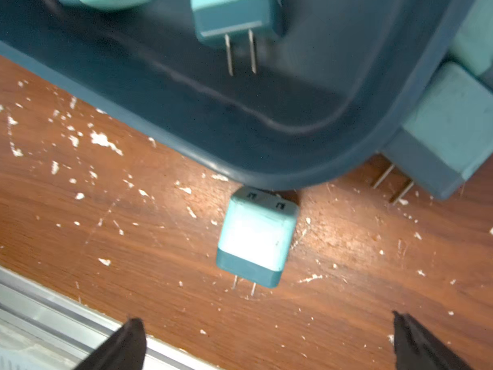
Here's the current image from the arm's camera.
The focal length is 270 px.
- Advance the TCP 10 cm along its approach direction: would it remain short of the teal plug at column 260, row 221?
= no
